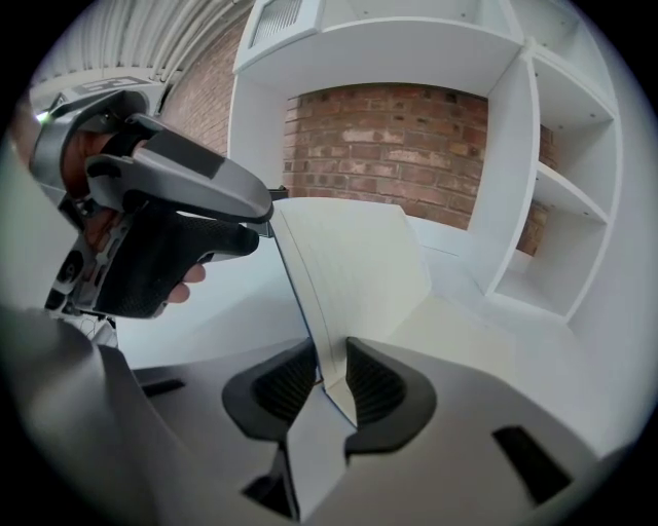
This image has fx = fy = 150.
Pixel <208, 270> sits 9.1 inches from the camera.
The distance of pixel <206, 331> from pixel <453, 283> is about 15.6 inches.
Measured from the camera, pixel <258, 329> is 5.8 inches away.
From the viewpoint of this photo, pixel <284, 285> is 8.5 inches away.
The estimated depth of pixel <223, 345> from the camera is 4.8 inches.
